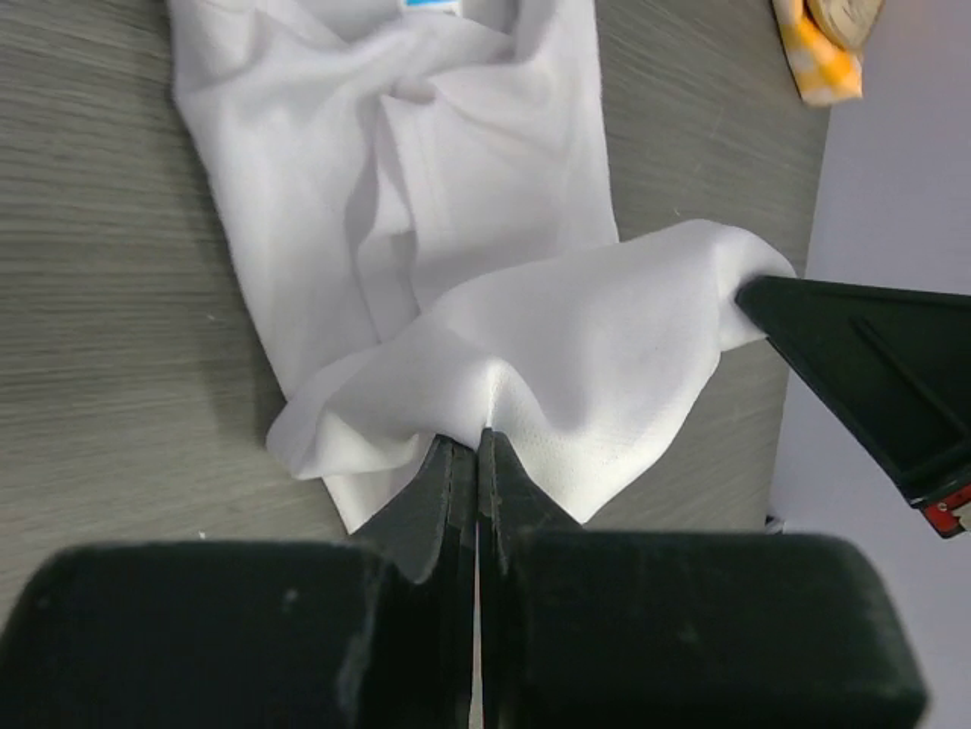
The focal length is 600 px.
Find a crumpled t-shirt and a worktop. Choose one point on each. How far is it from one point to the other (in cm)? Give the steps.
Crumpled t-shirt: pixel (457, 198), depth ≈ 23.9 cm
Worktop: pixel (108, 304), depth ≈ 17.9 cm
Difference across the image ≈ 11.4 cm
Depth difference = 23.9 - 17.9 = 6.0 cm
Total distance = sqrt(difference across the image^2 + depth difference^2) = sqrt(11.4^2 + 6.0^2) = 12.9 cm
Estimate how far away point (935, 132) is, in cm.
55.2
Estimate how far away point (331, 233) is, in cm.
21.5
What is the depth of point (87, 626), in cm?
3.1
